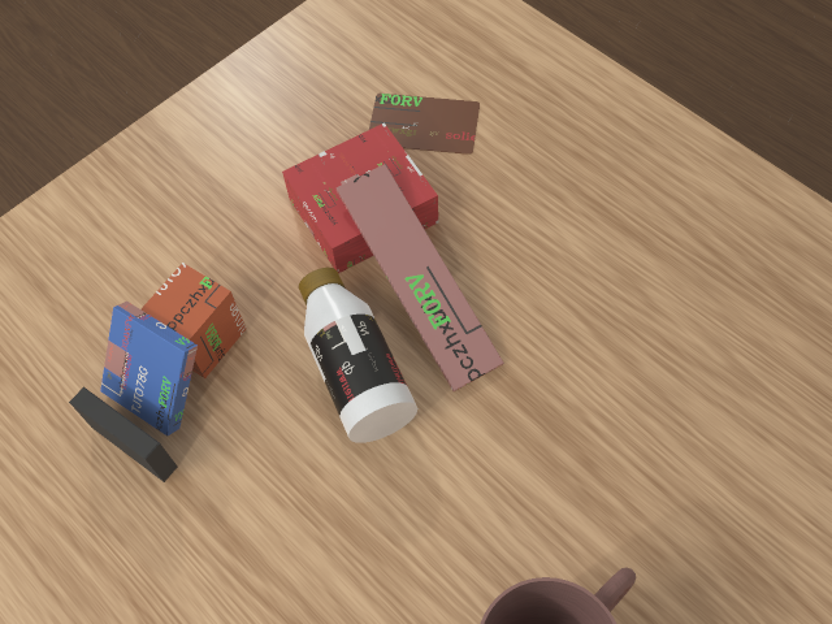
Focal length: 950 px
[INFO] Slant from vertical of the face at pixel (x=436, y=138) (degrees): 90
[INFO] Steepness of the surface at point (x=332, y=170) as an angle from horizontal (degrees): 0
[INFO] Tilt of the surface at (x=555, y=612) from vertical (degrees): 3
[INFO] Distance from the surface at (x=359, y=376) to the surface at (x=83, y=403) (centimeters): 17.8
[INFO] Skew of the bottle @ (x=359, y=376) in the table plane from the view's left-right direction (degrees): 66
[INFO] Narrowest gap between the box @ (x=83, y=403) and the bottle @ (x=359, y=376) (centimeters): 11.0
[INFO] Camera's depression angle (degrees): 61
